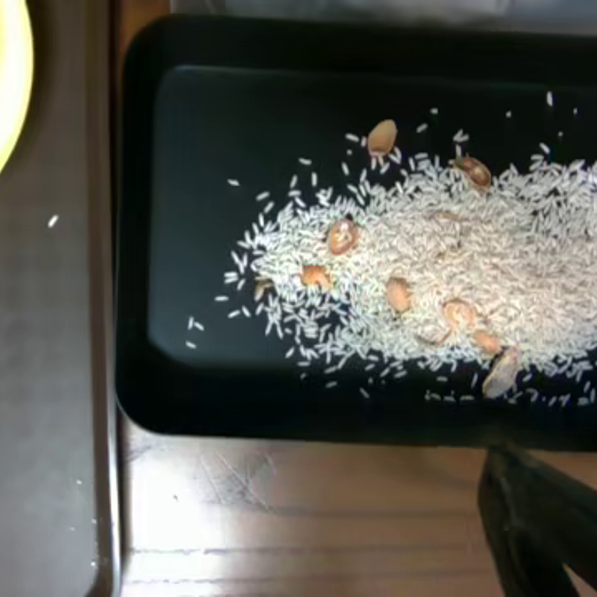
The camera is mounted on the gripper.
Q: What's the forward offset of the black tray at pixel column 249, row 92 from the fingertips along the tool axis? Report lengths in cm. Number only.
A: 21.7
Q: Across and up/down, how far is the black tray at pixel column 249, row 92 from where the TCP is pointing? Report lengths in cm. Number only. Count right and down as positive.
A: 1.3, -5.2
